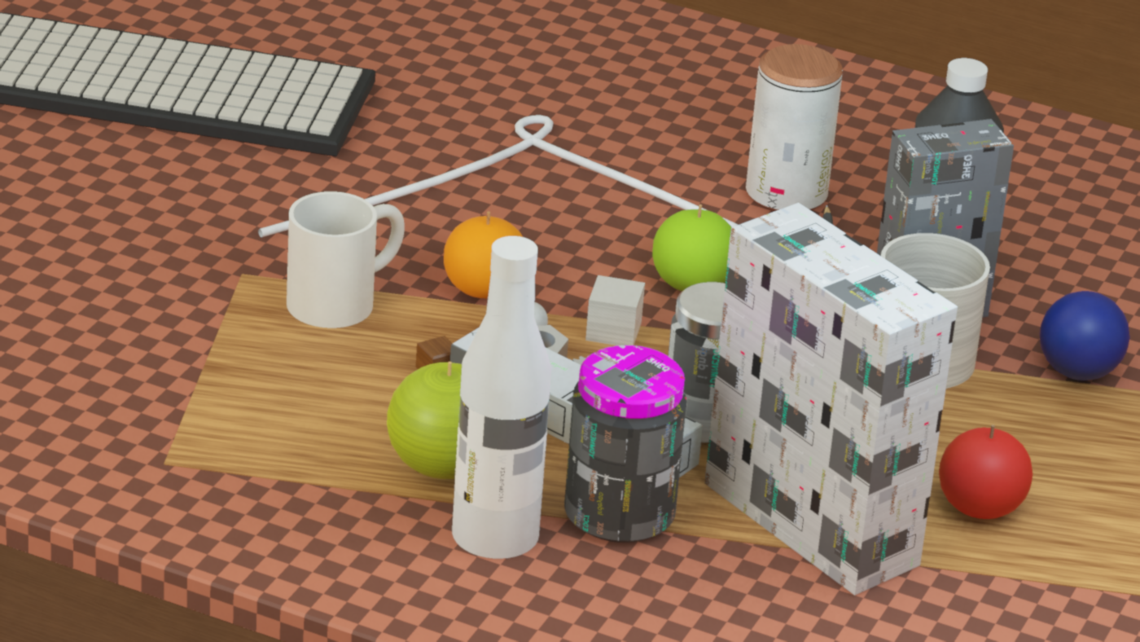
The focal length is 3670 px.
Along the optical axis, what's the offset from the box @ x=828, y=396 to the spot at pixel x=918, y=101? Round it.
The gap is 0.6 m.
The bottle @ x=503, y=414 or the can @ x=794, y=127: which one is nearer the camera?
The bottle, it seems.
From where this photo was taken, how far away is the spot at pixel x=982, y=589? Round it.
About 2.5 m from the camera.
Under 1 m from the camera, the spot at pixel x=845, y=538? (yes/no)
no
